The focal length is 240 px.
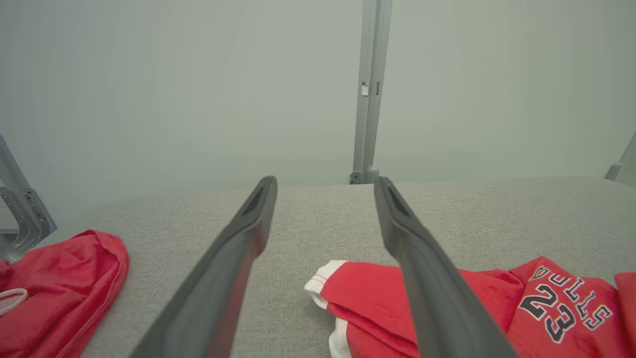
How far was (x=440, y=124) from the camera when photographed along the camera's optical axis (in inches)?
28.27

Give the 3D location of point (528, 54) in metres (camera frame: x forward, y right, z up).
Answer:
(0.644, 0.576, 0.319)

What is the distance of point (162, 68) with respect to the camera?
571 mm

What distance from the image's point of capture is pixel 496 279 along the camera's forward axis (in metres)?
0.210

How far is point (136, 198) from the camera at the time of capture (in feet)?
1.357

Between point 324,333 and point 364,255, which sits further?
point 364,255

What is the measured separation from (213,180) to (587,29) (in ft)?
3.717

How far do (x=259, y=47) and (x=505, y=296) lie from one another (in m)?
0.621

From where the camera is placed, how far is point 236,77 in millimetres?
597

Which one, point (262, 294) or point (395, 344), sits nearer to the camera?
point (395, 344)

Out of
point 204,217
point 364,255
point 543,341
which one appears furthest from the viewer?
point 204,217

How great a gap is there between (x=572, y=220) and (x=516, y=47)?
0.526 m

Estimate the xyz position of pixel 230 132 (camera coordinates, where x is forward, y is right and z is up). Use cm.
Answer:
(65.8, -23.7, 10.5)

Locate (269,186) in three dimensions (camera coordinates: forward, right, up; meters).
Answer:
(0.097, -0.020, -0.006)

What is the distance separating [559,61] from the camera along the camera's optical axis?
2.160 ft

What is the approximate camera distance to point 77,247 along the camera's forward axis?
10.50 inches

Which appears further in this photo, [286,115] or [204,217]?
[286,115]

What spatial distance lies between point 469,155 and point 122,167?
1.042 meters

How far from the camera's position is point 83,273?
9.26 inches

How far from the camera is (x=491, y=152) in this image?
775 millimetres

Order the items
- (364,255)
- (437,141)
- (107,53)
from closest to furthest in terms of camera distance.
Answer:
(364,255) < (107,53) < (437,141)

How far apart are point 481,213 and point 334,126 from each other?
16.60 inches

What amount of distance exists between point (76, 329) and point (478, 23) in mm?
893
